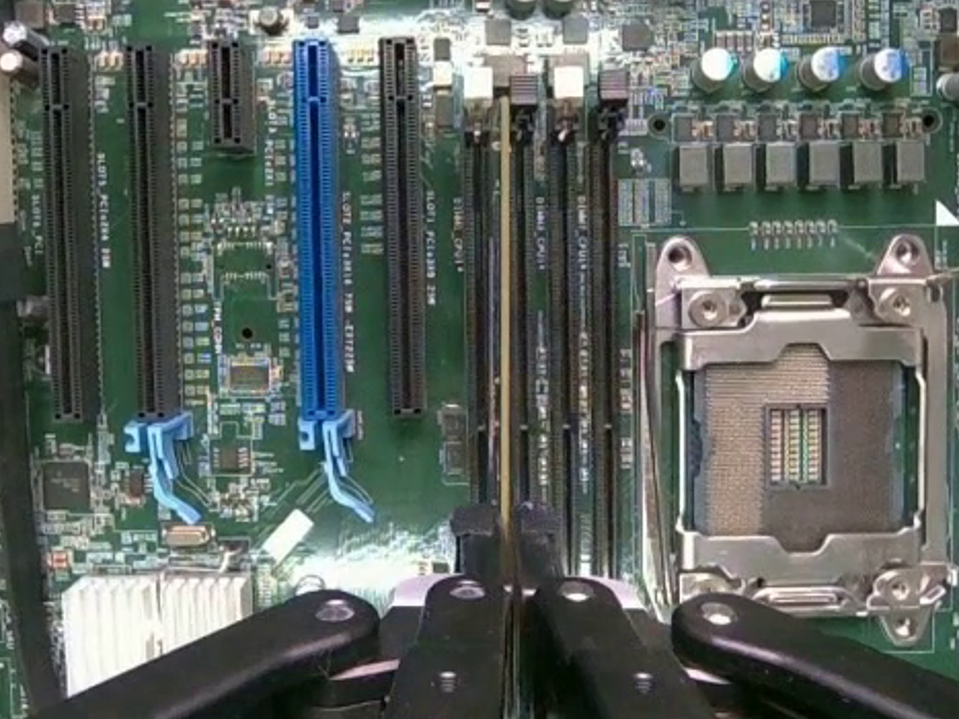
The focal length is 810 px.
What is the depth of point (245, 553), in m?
0.20
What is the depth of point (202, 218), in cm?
20.1
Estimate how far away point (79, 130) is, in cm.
19.8
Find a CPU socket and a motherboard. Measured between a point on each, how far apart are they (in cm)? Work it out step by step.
CPU socket: at (808, 389), depth ≈ 19.8 cm
Motherboard: at (430, 194), depth ≈ 20.0 cm
Difference across the image ≈ 10.5 cm
Depth difference = 20.0 - 19.8 = 0.2 cm
Distance = sqrt(difference across the image^2 + depth difference^2) = sqrt(10.5^2 + 0.2^2) = 10.5 cm
